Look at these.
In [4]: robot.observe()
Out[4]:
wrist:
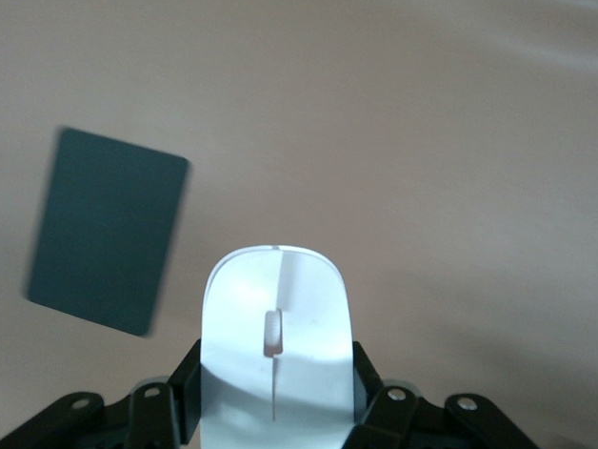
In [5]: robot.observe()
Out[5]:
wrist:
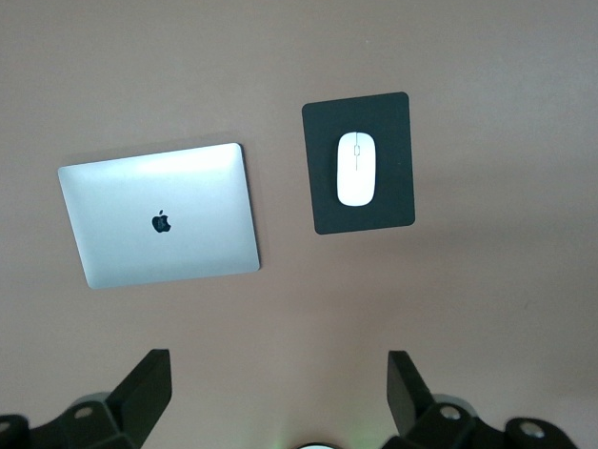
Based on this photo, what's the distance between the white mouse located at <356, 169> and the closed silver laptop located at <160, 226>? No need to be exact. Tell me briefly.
~33 cm

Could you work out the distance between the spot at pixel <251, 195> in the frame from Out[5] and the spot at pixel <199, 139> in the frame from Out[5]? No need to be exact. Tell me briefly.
Somewhere around 12 cm.

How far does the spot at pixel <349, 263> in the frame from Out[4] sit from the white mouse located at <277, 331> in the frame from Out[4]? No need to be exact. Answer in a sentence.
It's about 27 cm.

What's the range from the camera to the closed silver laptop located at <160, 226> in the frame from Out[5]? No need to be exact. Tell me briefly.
Looks like 61 cm.

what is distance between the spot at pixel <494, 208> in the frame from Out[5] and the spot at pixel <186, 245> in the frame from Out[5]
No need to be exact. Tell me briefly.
Around 51 cm, point to point.

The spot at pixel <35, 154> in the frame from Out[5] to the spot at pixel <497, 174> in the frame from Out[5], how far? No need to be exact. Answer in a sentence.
That's roughly 75 cm.

